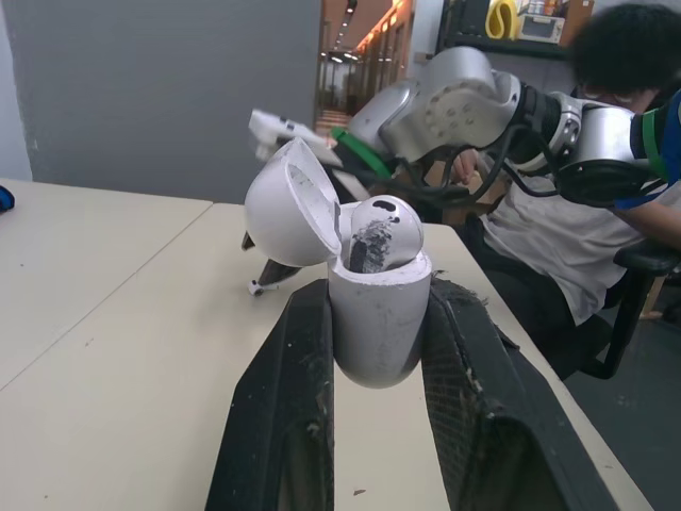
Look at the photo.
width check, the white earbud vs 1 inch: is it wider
No
